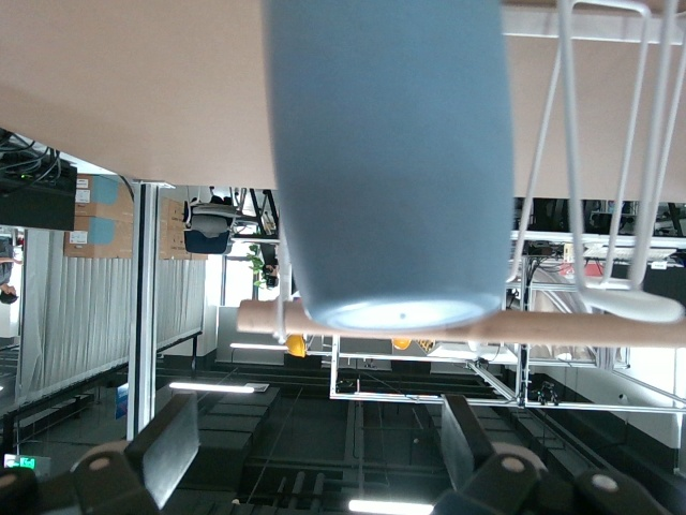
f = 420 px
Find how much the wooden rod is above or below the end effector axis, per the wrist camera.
1.5 inches up
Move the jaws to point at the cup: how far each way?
0.7 inches to the right / 3.5 inches up
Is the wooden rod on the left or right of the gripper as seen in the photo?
Right
